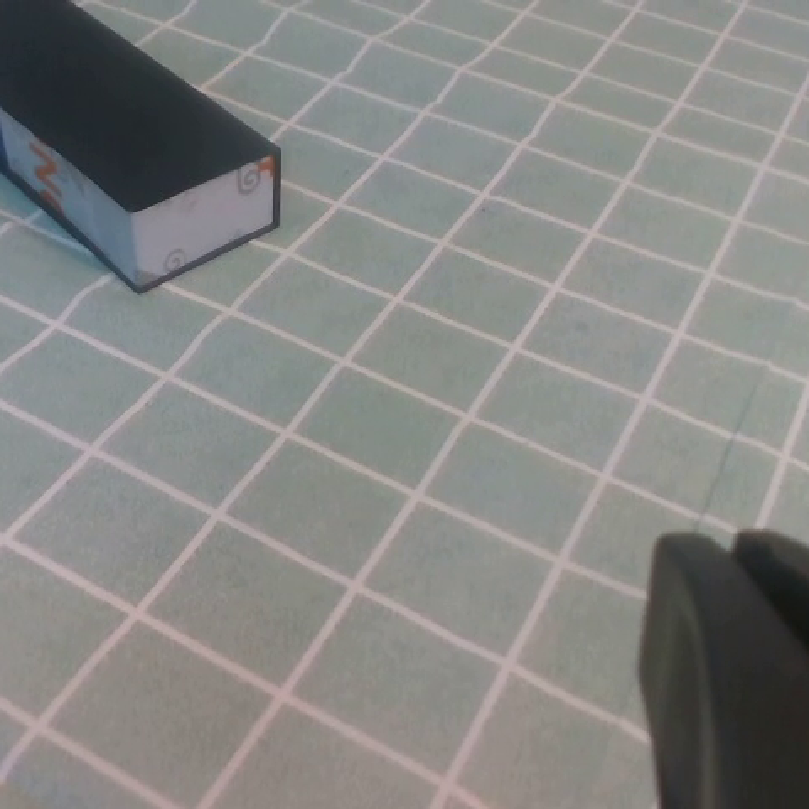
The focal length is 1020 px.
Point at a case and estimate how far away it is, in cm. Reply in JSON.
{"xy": [96, 127], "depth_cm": 39.3}
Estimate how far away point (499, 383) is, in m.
0.37
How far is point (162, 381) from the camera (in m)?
0.36
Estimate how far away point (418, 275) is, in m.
0.41
